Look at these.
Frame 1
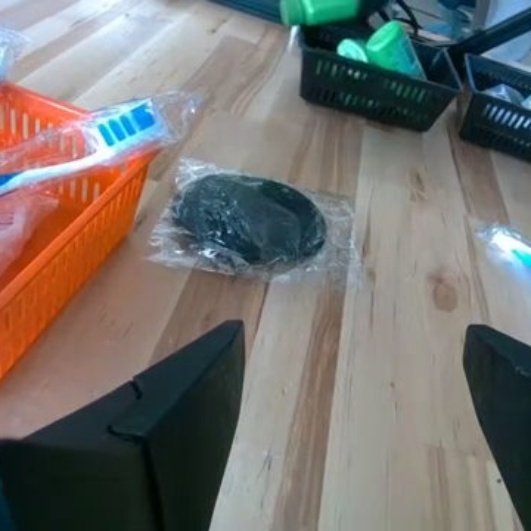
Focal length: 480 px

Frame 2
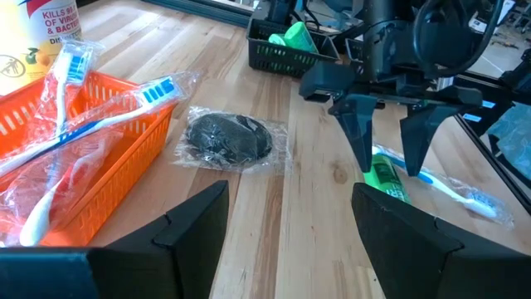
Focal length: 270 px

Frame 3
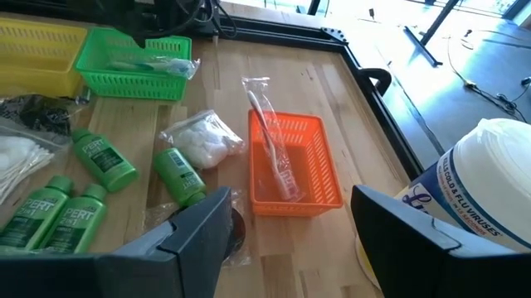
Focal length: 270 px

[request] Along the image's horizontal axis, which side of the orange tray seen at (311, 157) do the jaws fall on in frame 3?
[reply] left
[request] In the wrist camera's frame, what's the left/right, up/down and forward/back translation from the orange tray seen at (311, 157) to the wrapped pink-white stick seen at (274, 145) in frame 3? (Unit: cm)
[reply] 5.7 cm left / 1.8 cm up / 4.2 cm back
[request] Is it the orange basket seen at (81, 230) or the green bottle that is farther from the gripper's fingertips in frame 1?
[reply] the green bottle
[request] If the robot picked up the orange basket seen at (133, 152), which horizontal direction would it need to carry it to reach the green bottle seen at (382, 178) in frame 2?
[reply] right
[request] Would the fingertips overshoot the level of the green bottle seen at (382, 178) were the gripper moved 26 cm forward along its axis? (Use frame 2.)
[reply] yes
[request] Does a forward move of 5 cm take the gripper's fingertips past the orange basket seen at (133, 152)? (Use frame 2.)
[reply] no
